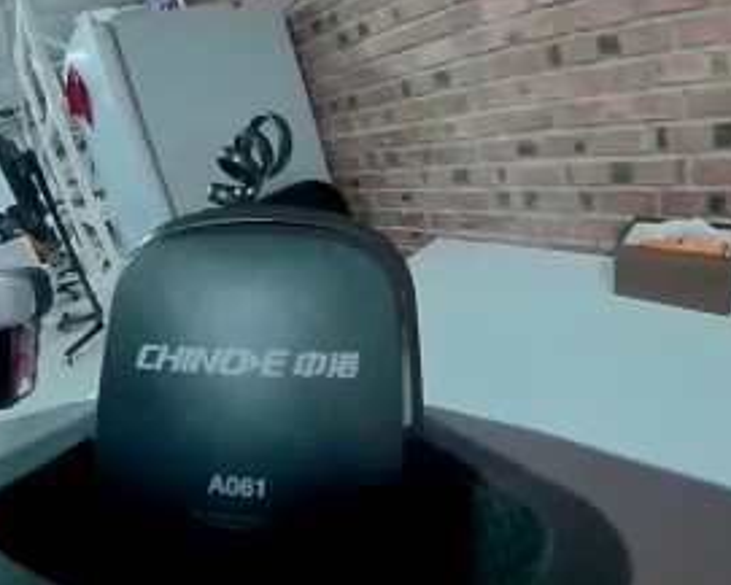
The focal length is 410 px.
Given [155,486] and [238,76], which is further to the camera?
[238,76]

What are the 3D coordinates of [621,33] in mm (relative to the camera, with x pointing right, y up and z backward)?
(479, 423, -600)

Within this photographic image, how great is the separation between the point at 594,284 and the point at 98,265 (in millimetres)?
2262

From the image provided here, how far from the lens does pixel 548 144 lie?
31.69 inches

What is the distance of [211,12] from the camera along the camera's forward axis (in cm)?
81.0

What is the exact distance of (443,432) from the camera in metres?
0.096

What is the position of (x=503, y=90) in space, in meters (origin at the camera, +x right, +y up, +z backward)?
(0.308, 0.413, -0.802)

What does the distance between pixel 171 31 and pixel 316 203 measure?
583mm

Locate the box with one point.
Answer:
(678, 262)

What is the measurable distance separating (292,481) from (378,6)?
106.6 cm

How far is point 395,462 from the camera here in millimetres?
92

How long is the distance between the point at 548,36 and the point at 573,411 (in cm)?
65.0

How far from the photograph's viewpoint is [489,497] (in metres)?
0.078

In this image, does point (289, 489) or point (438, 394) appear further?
point (438, 394)

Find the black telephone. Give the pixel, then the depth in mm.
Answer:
(252,403), 86 mm

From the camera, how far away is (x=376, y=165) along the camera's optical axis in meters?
1.150

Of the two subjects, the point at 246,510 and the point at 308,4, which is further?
the point at 308,4

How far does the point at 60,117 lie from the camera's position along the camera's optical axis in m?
1.017

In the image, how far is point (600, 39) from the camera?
2.058ft
